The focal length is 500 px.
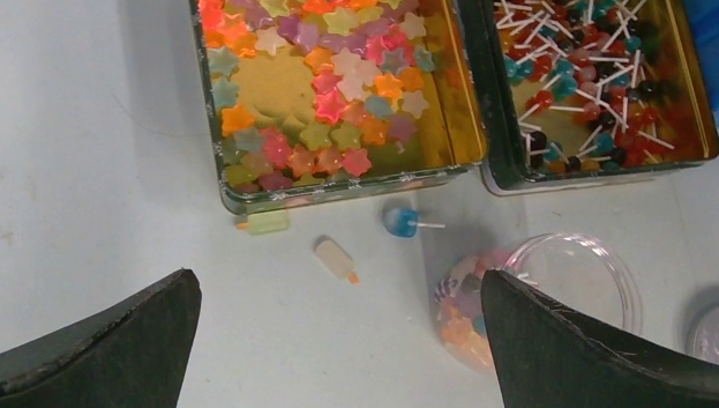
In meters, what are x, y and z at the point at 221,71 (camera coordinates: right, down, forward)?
(-0.093, -0.089, 0.332)

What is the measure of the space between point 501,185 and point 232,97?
19.8 centimetres

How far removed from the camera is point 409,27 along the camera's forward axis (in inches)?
14.74

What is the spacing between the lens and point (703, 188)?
43.6 cm

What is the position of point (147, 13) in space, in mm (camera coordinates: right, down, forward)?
(-146, -130, 338)

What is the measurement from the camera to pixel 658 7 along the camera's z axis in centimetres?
41.7

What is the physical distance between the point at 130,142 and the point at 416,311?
0.220 metres

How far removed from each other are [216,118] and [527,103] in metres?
0.246

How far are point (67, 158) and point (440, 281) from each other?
0.258 metres

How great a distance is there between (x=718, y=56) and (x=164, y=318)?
0.433 m

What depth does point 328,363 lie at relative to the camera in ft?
1.046

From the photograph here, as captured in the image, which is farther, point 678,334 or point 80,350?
point 678,334

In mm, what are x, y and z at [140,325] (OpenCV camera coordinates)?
(-48, 26, 105)

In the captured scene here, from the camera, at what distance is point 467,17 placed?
1.244 ft

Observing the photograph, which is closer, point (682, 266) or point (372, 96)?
point (372, 96)

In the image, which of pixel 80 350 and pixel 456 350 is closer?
pixel 80 350

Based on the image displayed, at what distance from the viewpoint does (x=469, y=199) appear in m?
0.373

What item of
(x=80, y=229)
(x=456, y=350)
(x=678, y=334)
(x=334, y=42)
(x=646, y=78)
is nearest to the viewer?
(x=80, y=229)

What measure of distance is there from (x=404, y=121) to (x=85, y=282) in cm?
23.5

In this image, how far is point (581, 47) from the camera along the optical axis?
1.356 ft

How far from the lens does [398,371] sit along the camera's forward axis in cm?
33.0

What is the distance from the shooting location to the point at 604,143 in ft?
1.318

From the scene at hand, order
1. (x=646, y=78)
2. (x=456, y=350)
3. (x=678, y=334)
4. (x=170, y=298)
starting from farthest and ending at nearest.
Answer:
(x=646, y=78) > (x=678, y=334) > (x=456, y=350) > (x=170, y=298)
